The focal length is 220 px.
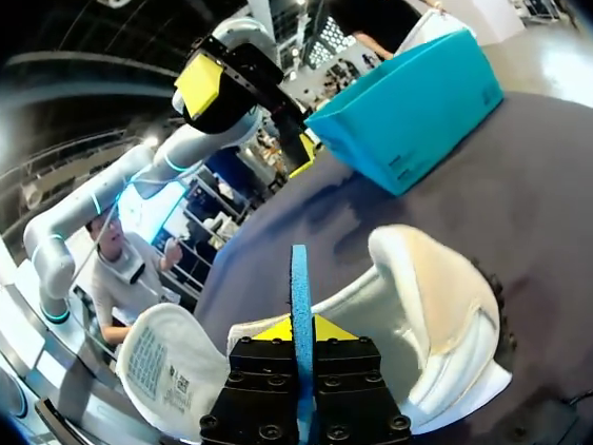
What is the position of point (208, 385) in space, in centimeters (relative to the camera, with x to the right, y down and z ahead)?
(-5.6, 9.8, 10.1)

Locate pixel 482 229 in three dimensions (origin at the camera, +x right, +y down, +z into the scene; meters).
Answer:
(0.167, 0.003, 0.148)

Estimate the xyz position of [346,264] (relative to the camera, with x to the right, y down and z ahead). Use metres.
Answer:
(0.062, 0.052, 0.269)

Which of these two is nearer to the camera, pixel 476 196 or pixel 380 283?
pixel 380 283

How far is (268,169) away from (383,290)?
3370mm

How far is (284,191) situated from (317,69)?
6720mm

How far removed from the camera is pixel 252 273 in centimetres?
48.4

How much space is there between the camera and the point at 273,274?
0.40 m

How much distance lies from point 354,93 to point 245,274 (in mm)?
558

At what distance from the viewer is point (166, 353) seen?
0.09m

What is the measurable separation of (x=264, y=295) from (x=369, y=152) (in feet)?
0.92

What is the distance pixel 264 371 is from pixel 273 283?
0.31m

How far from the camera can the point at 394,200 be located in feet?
0.92

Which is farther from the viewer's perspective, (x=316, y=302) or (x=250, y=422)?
(x=316, y=302)

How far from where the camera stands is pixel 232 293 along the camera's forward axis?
491 mm

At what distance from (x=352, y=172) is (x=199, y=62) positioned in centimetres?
40.1

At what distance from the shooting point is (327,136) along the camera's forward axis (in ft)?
1.35

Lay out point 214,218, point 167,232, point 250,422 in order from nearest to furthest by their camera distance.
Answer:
point 250,422 < point 167,232 < point 214,218

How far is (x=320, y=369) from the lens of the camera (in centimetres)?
6.8

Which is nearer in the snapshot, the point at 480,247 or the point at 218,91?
the point at 218,91

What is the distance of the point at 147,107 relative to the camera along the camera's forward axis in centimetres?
472.5

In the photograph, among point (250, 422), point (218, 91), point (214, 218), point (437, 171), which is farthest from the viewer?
point (214, 218)

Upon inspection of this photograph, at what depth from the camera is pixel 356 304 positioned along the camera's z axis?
112mm
